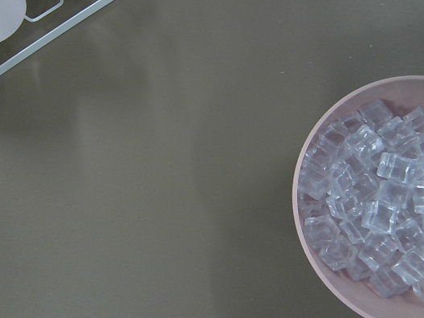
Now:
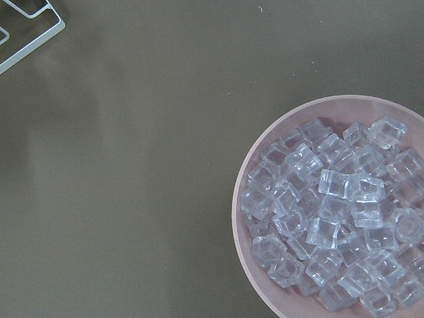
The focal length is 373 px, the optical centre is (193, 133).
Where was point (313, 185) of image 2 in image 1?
[370, 169]
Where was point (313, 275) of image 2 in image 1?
[366, 260]
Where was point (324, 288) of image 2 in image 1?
[377, 274]
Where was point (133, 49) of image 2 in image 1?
[186, 22]
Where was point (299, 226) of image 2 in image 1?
[353, 209]
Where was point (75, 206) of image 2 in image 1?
[121, 177]
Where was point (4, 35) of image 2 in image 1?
[58, 0]
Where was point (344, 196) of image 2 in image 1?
[405, 181]
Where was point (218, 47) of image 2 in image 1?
[273, 25]
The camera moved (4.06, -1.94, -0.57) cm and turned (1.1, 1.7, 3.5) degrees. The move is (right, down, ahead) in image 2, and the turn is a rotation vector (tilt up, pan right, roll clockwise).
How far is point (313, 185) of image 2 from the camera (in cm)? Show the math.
Match in image 1: (370, 169)
Lens distortion: small
Without the rotation = (370, 169) rotated by (-1.1, -1.7, -3.5) degrees = (359, 165)
Shift in x = 359 - 313 = 46 px
Pixels from centre = 359 - 193 = 166 px
Depth = (focal length * move right - pixels from centre * move ahead) / shift = (373 * 4.06 - 166 * (-0.57)) / 46 = (1514.38 - (-94.62)) / 46 = 1609 / 46 = 35.0 cm
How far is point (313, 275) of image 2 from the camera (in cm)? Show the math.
Match in image 1: (366, 260)
Lens distortion: small
Without the rotation = (366, 260) rotated by (-1.1, -1.7, -3.5) degrees = (361, 256)
Shift in x = 361 - 313 = 48 px
Pixels from centre = 361 - 193 = 168 px
Depth = (focal length * move right - pixels from centre * move ahead) / shift = (373 * 4.06 - 168 * (-0.57)) / 48 = (1514.38 - (-95.76)) / 48 = 1610.14 / 48 = 33.5 cm
